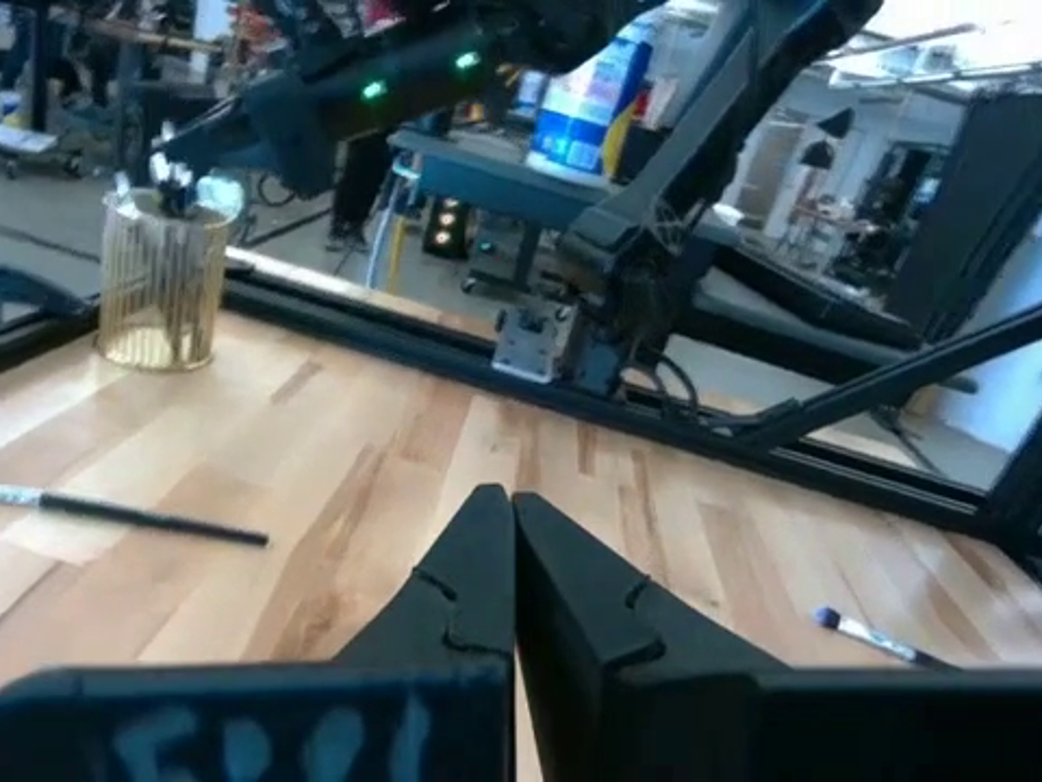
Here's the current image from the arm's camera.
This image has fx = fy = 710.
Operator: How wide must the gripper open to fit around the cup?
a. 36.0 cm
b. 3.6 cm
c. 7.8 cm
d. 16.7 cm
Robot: c
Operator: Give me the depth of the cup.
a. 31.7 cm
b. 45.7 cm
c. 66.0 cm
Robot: b
